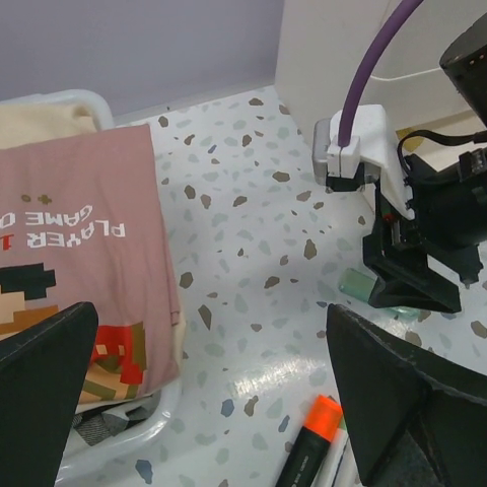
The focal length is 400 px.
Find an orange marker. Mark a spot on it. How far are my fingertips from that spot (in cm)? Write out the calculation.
Where the fingertips would meet: pixel (209, 312), depth ≈ 14.8 cm
Orange marker: pixel (317, 435), depth ≈ 34.2 cm
Ahead = object depth - fingertip depth = 34.2 - 14.8 = 19.4 cm
Right of the fingertips ≈ 8.2 cm
Down from the fingertips ≈ 14.0 cm
Total distance = √(ahead² + right² + down²) = √(19.4² + 8.2² + 14.0²) = 25.3 cm
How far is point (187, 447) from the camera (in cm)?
35.2
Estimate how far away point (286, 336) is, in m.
0.398
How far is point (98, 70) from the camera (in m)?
0.477
